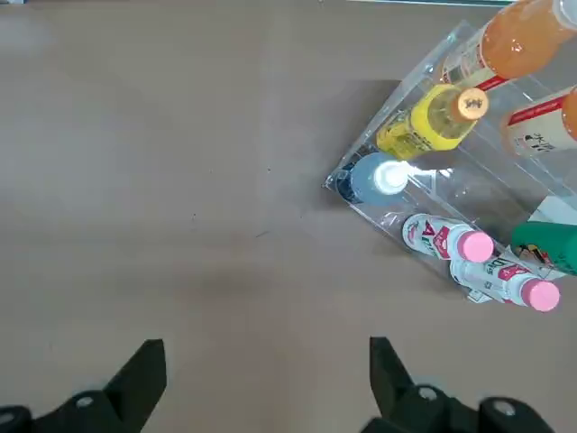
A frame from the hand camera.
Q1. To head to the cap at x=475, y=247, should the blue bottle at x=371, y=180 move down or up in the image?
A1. Down.

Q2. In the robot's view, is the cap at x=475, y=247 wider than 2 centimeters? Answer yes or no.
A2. Yes.

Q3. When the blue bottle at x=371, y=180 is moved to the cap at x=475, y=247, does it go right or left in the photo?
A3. Right.

